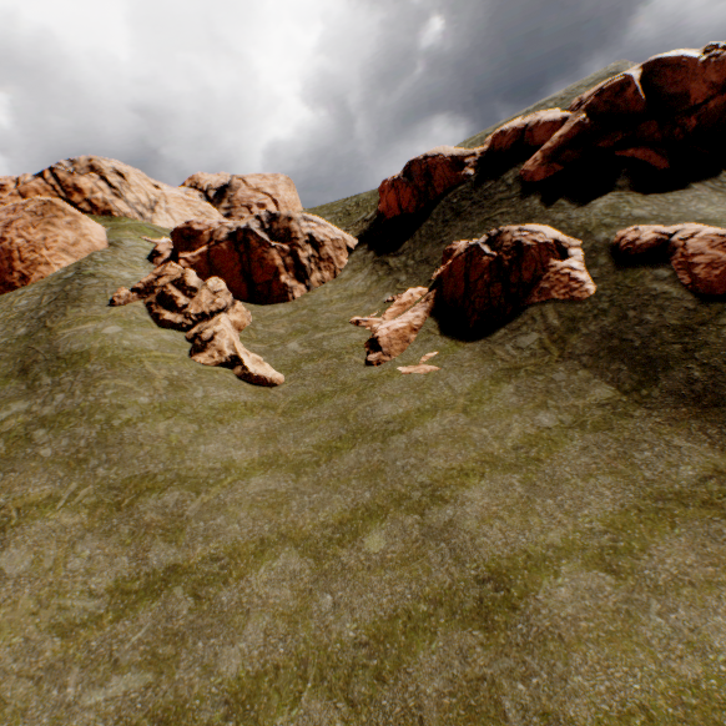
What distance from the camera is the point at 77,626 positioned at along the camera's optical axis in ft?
30.8

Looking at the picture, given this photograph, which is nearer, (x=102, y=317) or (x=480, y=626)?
(x=480, y=626)

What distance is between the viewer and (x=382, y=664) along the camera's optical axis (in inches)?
313

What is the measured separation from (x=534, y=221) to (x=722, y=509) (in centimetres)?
1472

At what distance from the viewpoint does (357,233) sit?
3320 cm

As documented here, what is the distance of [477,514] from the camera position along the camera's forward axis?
1021 centimetres

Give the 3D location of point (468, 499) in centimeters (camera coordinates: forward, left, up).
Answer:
(1067, -285, -370)

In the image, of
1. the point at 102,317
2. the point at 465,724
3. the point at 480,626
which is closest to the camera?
the point at 465,724

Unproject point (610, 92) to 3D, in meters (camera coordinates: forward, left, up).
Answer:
(20.15, -12.25, 13.34)

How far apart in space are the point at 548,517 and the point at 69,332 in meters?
20.7

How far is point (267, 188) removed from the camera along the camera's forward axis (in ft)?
192

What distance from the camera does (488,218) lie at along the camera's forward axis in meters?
22.3

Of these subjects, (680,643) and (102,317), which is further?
(102,317)

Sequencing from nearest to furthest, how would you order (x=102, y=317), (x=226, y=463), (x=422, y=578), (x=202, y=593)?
(x=422, y=578) → (x=202, y=593) → (x=226, y=463) → (x=102, y=317)

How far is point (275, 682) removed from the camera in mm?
8033

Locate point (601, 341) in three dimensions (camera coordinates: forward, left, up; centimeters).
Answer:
(1366, -817, 74)

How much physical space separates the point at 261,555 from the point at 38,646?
206 inches

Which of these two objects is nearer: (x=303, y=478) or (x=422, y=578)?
(x=422, y=578)

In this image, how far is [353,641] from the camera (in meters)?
8.41

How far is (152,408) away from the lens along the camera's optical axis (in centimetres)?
1512

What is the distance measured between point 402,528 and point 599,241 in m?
14.1

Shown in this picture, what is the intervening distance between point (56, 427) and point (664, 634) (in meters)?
18.2

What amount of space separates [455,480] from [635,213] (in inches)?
549
